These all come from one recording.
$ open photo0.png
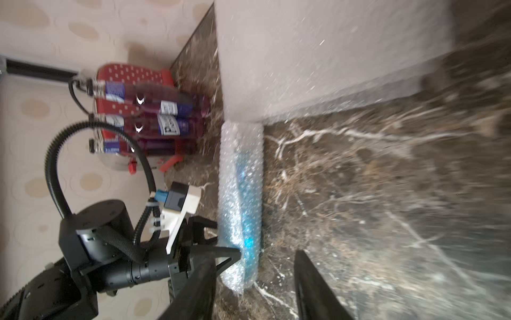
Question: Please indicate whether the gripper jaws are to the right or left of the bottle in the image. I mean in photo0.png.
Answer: right

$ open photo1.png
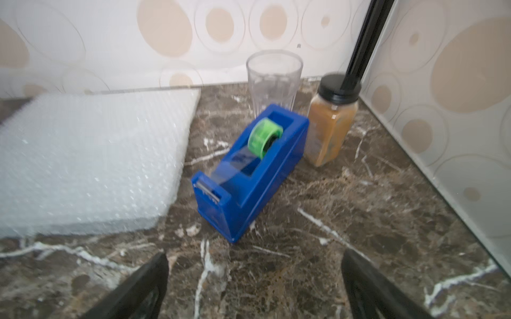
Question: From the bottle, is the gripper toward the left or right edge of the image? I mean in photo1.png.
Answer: left

